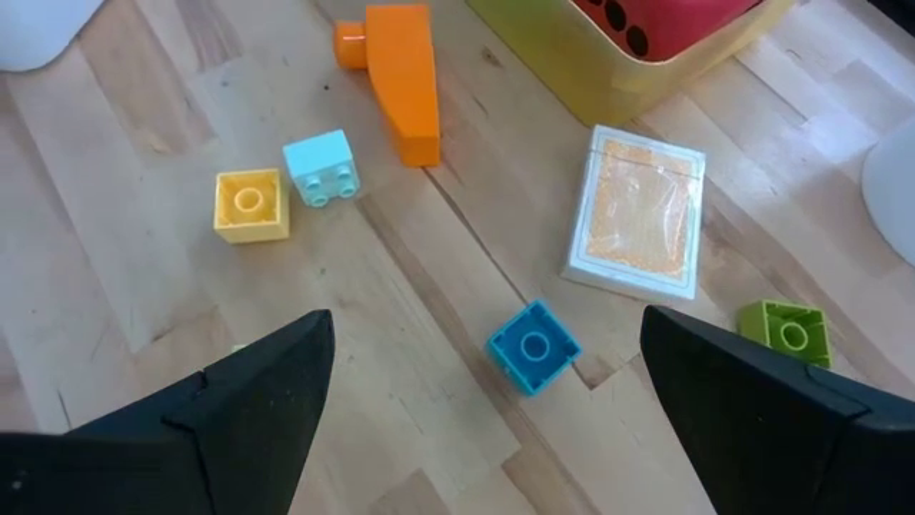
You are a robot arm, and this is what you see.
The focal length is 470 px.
gripper-frame offset to the light blue block at pixel (320, 169)?
Options: right by 7.7 centimetres, up by 1.4 centimetres, forward by 13.6 centimetres | left by 7.7 centimetres, up by 1.4 centimetres, forward by 13.6 centimetres
Answer: left by 7.7 centimetres, up by 1.4 centimetres, forward by 13.6 centimetres
how far from the yellow block at pixel (252, 203) are the gripper tips right now
Options: 12.0 centimetres | 17.9 centimetres
Answer: 17.9 centimetres
